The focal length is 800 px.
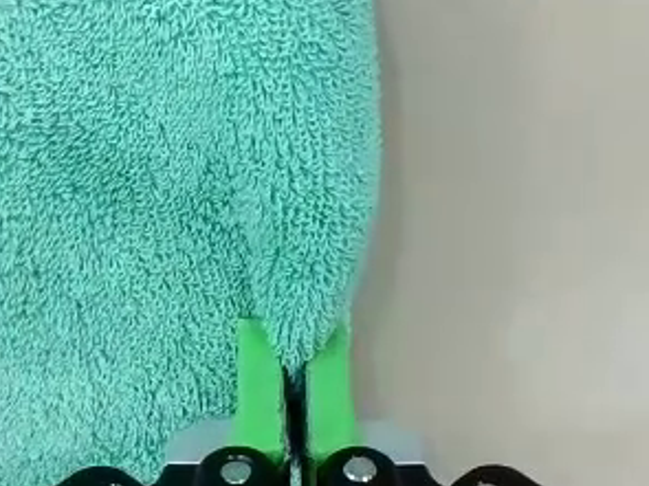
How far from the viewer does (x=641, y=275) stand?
0.176m

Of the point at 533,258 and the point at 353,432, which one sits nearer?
the point at 353,432

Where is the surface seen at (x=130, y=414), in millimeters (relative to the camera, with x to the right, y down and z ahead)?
(-37, 34, 150)

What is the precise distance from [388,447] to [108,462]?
0.217 ft

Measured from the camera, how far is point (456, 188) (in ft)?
0.545

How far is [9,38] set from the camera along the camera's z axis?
0.415 ft

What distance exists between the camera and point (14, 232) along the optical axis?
0.138 m

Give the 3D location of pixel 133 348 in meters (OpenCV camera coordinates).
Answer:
(-0.036, 0.020, 0.147)

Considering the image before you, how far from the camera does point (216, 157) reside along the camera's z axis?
136 millimetres

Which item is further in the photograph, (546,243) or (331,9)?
(546,243)

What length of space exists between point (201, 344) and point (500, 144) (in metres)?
0.074

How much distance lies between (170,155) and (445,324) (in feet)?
0.243

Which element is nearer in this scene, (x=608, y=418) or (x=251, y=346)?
(x=251, y=346)

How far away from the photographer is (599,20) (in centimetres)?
15.8

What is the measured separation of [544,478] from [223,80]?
128 millimetres

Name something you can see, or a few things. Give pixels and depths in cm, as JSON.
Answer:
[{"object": "green towel", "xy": [27, 218], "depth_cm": 13.8}]

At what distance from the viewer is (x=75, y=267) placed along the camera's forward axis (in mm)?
142

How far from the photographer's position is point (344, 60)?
12.7 cm
